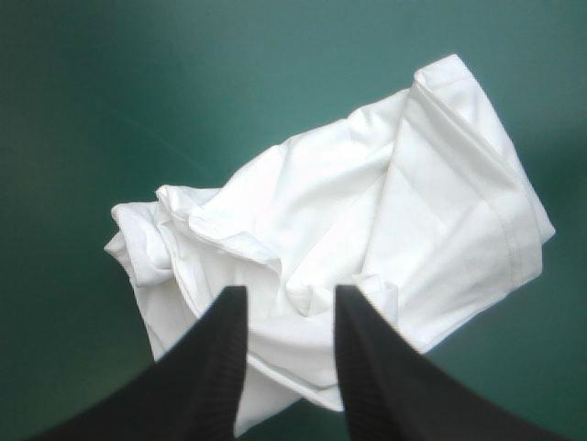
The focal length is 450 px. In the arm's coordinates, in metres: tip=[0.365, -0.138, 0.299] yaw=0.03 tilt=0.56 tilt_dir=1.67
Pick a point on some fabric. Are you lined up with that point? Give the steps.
Fabric: pixel (404, 199)
Going straight down, the gripper lands at: (305, 297)
Offset right in the picture: about 0.077 m
Offset up in the picture: about 0.070 m
Picture right, in the arm's axes = (cos(yaw), sin(yaw)) = (cos(0.03), sin(0.03)) = (1.000, 0.030)
Picture up, in the arm's axes = (-sin(yaw), cos(yaw)) = (-0.030, 1.000)
Move = offset right * picture right + offset up * picture up = 0.077 * (1.000, 0.030) + 0.070 * (-0.030, 1.000) = (0.075, 0.072) m
New position = tip + move = (0.365, -0.138) + (0.075, 0.072) = (0.440, -0.066) m
Length of the move = sqrt(0.075^2 + 0.072^2) = 0.104 m
Lined up (within 0.02 m)? 0.104 >= 0.02, so no
